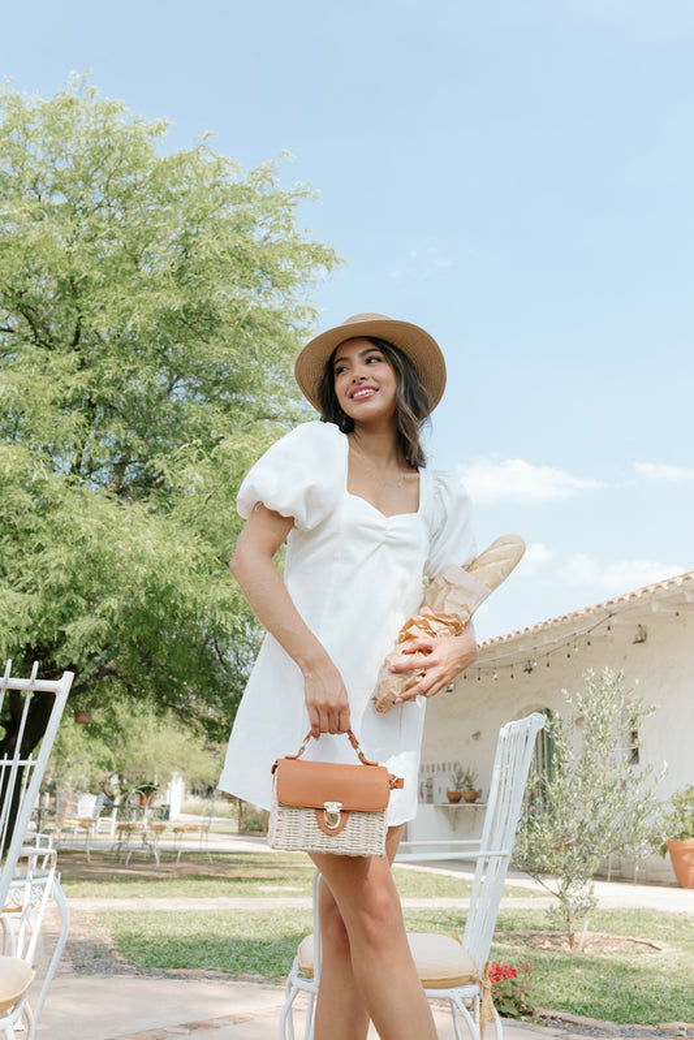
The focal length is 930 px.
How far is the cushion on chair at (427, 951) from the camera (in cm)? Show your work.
Endpoints: (297, 952), (477, 966)
True size ≈ 34.1 cm
Size in pixels = √((477 − 297)² + (966 − 952)²) = 181 px
Distance from the camera = focal length × true size / size in pixels = 930 × 34.1 / 181 = 175.2 cm
